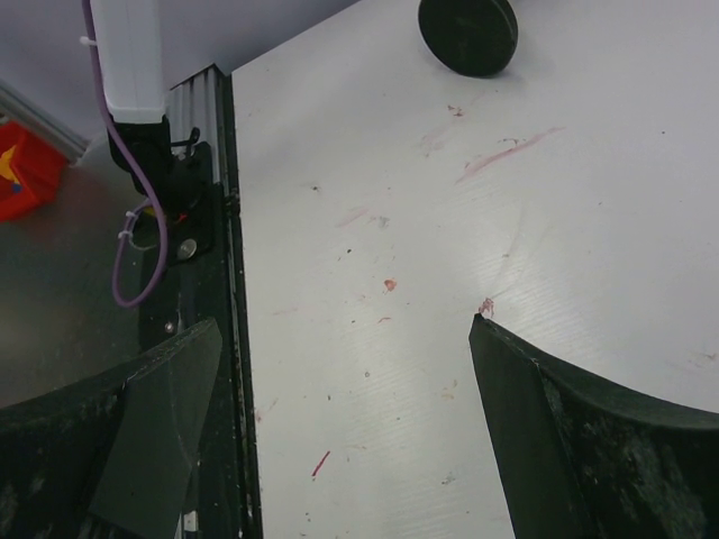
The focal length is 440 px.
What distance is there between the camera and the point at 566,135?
1.359 ft

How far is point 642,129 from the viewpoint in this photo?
0.387m

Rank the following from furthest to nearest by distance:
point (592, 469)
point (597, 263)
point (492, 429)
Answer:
point (597, 263)
point (492, 429)
point (592, 469)

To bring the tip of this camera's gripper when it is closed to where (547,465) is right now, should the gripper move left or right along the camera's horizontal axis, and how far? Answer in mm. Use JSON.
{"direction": "right", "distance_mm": 44}

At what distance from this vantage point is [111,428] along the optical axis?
8.4 cm

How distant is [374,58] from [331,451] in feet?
1.585

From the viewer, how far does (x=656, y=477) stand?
5.6cm

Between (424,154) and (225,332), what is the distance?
0.285 m

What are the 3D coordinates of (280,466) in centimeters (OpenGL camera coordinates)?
(-7.1, -16.8, -37.8)

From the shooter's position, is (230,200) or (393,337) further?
(230,200)

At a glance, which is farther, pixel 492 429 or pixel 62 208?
pixel 62 208

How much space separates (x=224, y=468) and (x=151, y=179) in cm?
33.4

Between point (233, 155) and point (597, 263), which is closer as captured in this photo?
point (597, 263)

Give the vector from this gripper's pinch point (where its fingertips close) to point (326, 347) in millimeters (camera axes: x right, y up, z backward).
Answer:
(-28, -51, -265)

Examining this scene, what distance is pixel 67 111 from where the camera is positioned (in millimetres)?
754

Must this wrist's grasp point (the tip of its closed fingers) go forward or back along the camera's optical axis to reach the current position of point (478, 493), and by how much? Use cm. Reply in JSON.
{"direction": "forward", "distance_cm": 16.3}

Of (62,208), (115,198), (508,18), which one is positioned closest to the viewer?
(508,18)

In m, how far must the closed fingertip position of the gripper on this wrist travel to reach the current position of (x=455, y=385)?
0.229

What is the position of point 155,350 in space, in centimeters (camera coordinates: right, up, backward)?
(-5.4, -2.1, -11.4)

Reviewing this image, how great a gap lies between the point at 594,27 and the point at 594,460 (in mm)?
527

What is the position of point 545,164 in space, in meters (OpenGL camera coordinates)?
(0.171, 0.100, -0.409)

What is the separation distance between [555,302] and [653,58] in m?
0.266

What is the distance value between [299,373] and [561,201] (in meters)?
0.283

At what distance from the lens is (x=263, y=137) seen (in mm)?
597

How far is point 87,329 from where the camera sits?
0.561m

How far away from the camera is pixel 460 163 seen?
449mm

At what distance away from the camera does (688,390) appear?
0.291 metres
